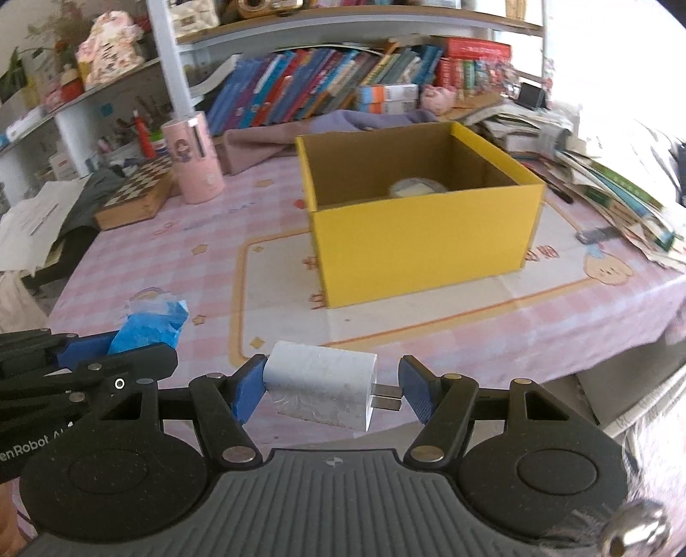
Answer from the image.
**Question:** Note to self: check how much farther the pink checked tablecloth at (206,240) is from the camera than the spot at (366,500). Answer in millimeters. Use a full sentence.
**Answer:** Along the viewing axis, the pink checked tablecloth at (206,240) lies beyond the spot at (366,500) by 419 mm.

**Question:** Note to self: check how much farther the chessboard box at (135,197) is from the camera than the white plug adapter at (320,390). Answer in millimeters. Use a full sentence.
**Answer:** Along the viewing axis, the chessboard box at (135,197) lies beyond the white plug adapter at (320,390) by 404 mm.

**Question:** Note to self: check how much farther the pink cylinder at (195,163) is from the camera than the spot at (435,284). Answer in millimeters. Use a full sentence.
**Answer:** Along the viewing axis, the pink cylinder at (195,163) lies beyond the spot at (435,284) by 170 mm.

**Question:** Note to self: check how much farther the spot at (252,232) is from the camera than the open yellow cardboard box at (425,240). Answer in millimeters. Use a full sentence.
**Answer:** Along the viewing axis, the spot at (252,232) lies beyond the open yellow cardboard box at (425,240) by 171 mm.

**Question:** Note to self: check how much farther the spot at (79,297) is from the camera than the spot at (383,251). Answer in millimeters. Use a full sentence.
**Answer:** Along the viewing axis, the spot at (79,297) lies beyond the spot at (383,251) by 115 mm.

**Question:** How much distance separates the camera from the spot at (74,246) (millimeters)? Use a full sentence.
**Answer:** In this image, the depth of the spot at (74,246) is roughly 516 mm.

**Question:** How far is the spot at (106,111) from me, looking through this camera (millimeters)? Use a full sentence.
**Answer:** The depth of the spot at (106,111) is 771 mm.

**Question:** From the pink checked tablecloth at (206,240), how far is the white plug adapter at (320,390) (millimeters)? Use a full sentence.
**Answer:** The Euclidean distance from the pink checked tablecloth at (206,240) to the white plug adapter at (320,390) measures 405 mm.

